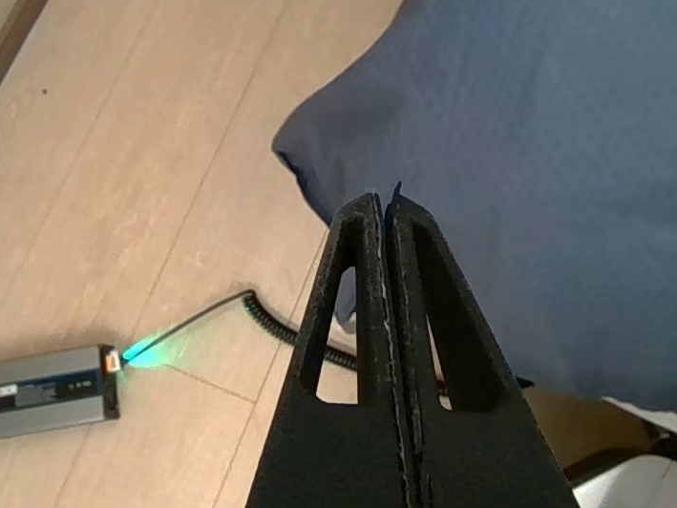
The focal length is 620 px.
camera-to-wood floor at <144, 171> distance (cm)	120.6
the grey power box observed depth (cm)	103.0
